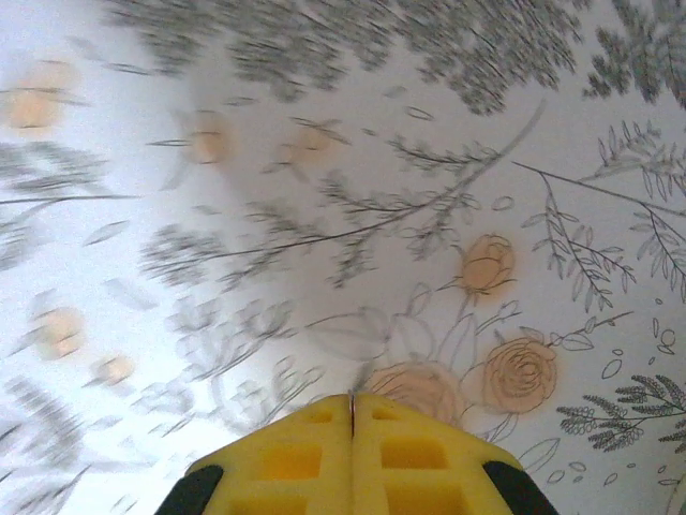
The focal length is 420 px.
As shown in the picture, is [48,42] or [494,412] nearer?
[48,42]

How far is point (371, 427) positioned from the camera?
7.5 centimetres

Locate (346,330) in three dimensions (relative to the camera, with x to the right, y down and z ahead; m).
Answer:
(0.000, 0.023, 0.130)

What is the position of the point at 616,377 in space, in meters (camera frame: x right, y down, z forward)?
(0.094, 0.042, 0.144)

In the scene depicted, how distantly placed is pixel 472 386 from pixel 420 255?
0.154 ft

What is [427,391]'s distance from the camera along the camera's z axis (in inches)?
5.32

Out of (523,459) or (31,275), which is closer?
(31,275)

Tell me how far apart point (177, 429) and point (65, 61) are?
4.29 inches

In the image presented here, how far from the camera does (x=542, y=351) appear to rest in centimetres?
14.0

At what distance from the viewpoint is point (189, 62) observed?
117mm

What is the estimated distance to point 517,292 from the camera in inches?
5.37

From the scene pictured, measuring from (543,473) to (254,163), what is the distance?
141 mm

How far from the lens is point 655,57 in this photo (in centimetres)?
13.6

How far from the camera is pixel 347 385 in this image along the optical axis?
0.431 ft

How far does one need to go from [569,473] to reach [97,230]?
17.3 centimetres

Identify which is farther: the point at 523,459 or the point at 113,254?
the point at 523,459

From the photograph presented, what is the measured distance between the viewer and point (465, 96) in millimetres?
129

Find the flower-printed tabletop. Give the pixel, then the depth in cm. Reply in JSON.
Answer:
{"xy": [515, 162], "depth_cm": 13.3}
